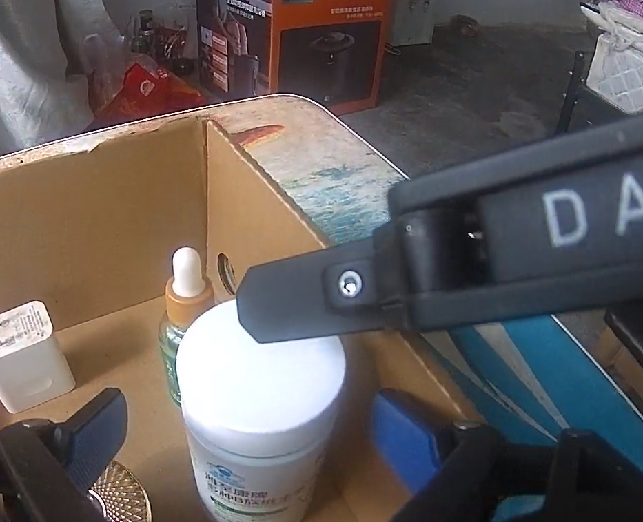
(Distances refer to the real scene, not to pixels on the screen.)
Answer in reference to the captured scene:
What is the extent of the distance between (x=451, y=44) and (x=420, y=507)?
2652mm

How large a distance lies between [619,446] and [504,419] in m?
0.086

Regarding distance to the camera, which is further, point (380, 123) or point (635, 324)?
point (380, 123)

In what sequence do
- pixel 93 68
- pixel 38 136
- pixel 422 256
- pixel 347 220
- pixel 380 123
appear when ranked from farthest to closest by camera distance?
pixel 380 123 → pixel 93 68 → pixel 38 136 → pixel 347 220 → pixel 422 256

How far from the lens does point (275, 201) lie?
0.705 feet

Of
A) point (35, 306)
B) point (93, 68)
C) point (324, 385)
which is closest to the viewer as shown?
point (324, 385)

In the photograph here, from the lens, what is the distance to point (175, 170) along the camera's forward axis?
10.39 inches

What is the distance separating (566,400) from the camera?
0.963 feet

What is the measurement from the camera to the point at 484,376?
0.302 metres

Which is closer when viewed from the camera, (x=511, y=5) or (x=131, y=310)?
(x=131, y=310)

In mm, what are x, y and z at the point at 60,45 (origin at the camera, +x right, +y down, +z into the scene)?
(-662, -579, 1140)

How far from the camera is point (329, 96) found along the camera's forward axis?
1534 millimetres

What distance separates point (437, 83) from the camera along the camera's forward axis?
1947 mm

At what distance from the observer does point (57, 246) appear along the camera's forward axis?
249 mm

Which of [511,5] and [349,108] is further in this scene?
[511,5]

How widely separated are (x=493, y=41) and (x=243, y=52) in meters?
1.762

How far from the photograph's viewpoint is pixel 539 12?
114.89 inches

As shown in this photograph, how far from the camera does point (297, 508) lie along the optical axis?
0.183m

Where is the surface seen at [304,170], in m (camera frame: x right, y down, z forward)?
(-0.014, -0.079, 0.447)

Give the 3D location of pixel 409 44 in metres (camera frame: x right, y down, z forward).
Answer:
(0.439, -1.022, 2.277)

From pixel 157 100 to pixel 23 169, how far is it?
126.9 cm

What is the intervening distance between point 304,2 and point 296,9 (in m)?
0.034

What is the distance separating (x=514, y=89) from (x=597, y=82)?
0.714 metres
